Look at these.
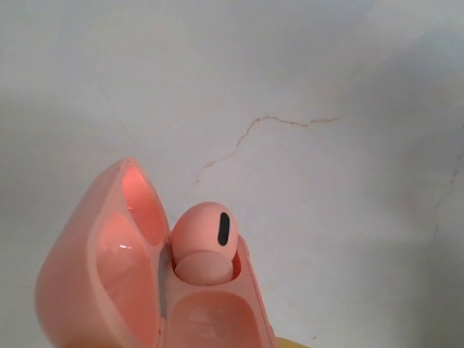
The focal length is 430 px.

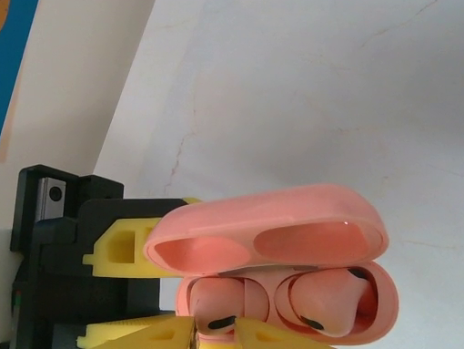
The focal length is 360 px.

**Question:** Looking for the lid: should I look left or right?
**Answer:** right

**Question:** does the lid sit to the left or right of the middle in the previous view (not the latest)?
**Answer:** left

